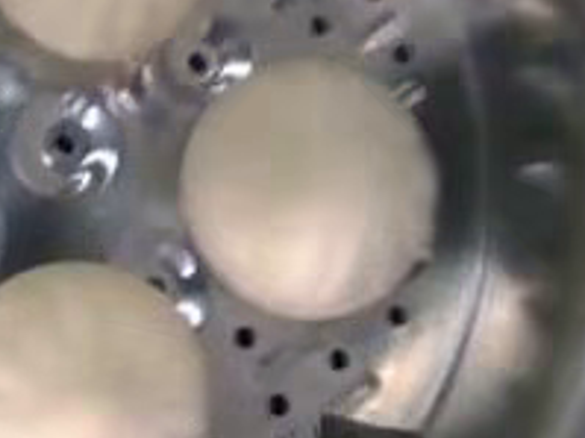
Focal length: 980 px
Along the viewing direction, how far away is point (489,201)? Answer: 12.3 in.
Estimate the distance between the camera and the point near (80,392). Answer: 9.4 in.
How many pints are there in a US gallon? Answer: 8 pints
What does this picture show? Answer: It shows a blurry close-up of smooth, round, cream-coloured objects on a shiny metal surface with small holes in it.
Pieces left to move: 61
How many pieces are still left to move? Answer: 61 pieces
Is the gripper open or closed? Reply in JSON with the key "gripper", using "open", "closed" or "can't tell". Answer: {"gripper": "can't tell"}
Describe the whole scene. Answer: Three pale, round objects are in view on a shiny grey metal surface dotted with small dark holes, and two of them are cut off by the left side of the picture. A curved metal rim runs down the right side. The picture is blurry, with bright reflections on the metal.
